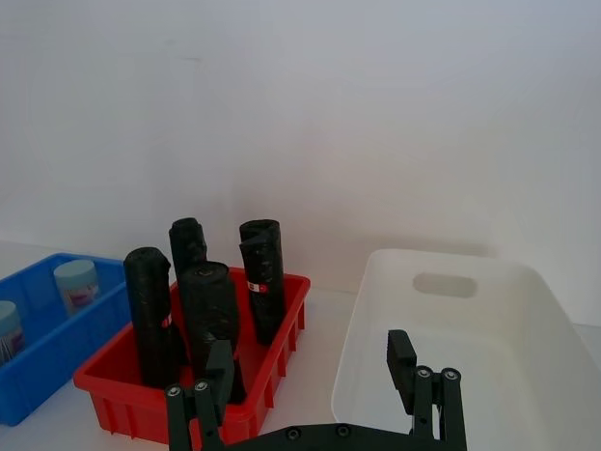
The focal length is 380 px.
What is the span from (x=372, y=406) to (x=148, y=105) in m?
0.532

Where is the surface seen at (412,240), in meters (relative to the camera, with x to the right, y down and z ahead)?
(0.163, 0.023, 0.554)

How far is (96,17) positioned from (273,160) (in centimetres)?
34.0

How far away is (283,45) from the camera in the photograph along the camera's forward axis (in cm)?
50.8

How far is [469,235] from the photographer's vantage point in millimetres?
525

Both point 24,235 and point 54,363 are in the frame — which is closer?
point 54,363

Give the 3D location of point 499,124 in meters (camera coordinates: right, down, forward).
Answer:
(0.244, -0.125, 0.464)

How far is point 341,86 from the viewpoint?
504mm

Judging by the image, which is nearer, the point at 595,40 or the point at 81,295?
the point at 595,40

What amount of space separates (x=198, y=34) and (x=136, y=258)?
348 millimetres

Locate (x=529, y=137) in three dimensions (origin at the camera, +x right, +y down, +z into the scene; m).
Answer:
(0.279, -0.107, 0.459)

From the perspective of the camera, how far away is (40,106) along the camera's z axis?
25.59 inches

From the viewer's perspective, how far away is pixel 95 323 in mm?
461

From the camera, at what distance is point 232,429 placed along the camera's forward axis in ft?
1.059

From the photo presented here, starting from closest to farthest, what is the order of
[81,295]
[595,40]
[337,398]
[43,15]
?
[337,398]
[595,40]
[81,295]
[43,15]

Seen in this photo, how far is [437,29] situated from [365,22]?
0.087 metres

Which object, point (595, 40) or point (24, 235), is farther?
point (24, 235)

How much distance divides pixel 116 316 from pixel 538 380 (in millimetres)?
499

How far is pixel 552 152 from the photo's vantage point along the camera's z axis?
1.499 ft

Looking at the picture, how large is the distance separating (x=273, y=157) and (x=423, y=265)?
26.4 cm

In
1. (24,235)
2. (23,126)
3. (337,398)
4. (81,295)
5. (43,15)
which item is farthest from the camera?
(24,235)

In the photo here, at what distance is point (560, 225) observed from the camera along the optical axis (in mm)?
484

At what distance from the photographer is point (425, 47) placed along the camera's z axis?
45.9 cm
